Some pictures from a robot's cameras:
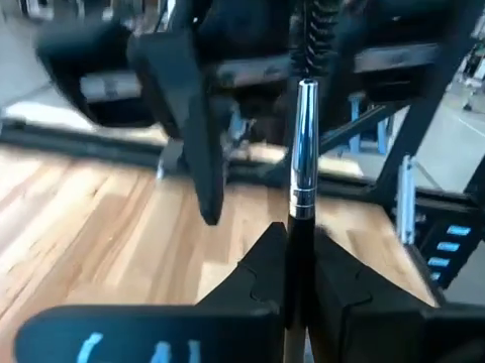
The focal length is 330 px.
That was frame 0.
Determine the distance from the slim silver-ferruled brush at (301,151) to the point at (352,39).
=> The estimated distance from the point at (352,39) to the slim silver-ferruled brush at (301,151) is 8.6 cm.
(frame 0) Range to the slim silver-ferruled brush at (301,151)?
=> The depth of the slim silver-ferruled brush at (301,151) is 8.1 cm.
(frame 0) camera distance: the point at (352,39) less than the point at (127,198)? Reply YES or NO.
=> YES.
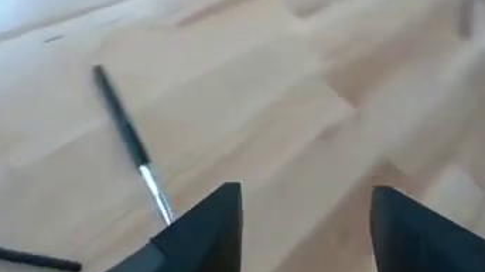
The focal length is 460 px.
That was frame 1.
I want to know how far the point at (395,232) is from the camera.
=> The distance between the camera and the point at (395,232) comes out to 8.8 cm.
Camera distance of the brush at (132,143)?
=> In camera coordinates, the brush at (132,143) has a depth of 28.1 cm.
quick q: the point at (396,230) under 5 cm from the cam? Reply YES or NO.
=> NO.
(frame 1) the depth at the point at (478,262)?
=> Looking through the camera, the point at (478,262) is about 6.7 cm away.
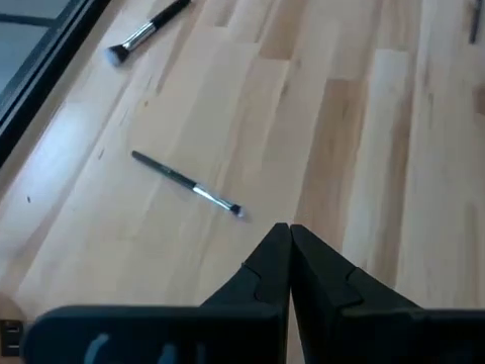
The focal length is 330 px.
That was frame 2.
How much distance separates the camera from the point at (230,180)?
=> The camera is separated from the point at (230,180) by 30.6 cm.
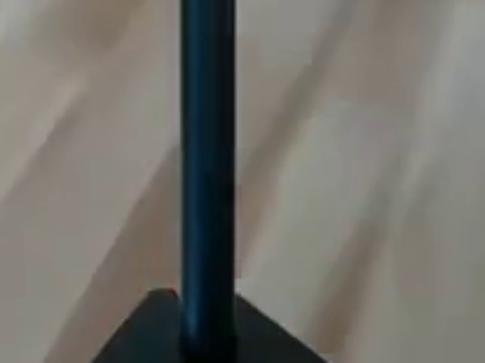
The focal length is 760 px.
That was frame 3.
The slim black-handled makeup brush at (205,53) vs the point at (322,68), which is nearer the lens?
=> Weighing the slim black-handled makeup brush at (205,53) against the point at (322,68) for camera distance, the nearer is the slim black-handled makeup brush at (205,53).
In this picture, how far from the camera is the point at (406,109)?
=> The distance between the lens and the point at (406,109) is 34.9 cm.
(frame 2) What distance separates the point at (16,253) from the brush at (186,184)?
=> The direct distance between the point at (16,253) and the brush at (186,184) works out to 16.8 cm.
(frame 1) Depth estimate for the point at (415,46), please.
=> From the lens, the point at (415,46) is about 45.4 cm away.
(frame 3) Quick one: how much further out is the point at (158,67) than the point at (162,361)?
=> The depth gap between the point at (162,361) and the farther point at (158,67) is 24.8 cm.
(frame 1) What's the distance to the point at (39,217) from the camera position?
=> The z-distance from the camera to the point at (39,217) is 24.2 cm.
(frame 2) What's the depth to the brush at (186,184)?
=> The camera sees the brush at (186,184) at a depth of 30.9 cm.
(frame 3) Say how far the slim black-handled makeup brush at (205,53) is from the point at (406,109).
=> The point at (406,109) lies at a distance from the slim black-handled makeup brush at (205,53) of about 26.7 cm.
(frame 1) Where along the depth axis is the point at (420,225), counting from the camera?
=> The point at (420,225) is at a depth of 8.1 cm.
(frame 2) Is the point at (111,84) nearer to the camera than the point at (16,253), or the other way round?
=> Of the point at (16,253) and the point at (111,84), the camera is closer to the point at (16,253).
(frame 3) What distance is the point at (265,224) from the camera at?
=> The point at (265,224) sits 28.8 cm from the camera.
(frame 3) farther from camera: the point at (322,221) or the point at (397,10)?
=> As for the point at (322,221) and the point at (397,10), the farther away is the point at (397,10).
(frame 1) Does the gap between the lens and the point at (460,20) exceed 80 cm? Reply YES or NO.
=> NO.
